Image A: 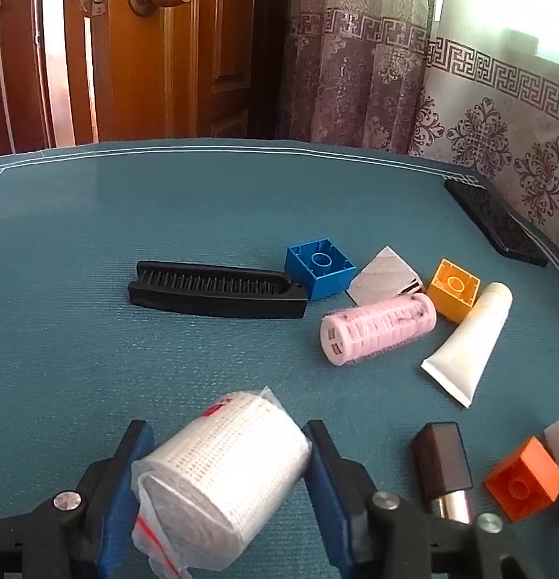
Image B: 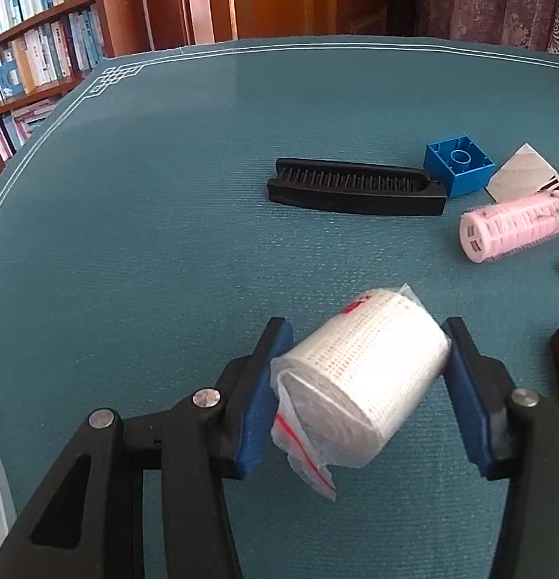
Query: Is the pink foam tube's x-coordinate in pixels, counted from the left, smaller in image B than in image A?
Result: No.
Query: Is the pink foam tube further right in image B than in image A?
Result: Yes.
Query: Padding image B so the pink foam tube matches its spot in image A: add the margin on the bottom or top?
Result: Top.
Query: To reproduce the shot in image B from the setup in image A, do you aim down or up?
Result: Down.
